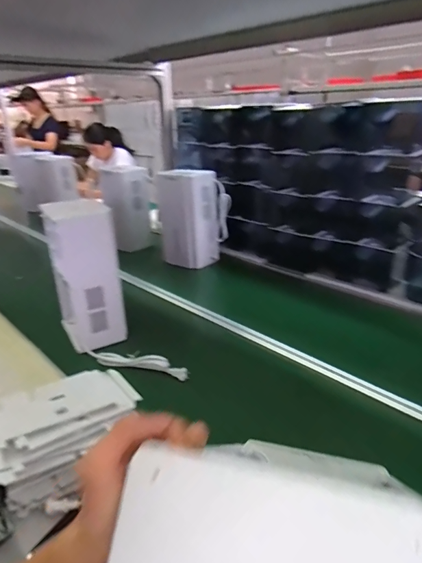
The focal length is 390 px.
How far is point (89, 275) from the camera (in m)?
1.025
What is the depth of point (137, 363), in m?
0.960
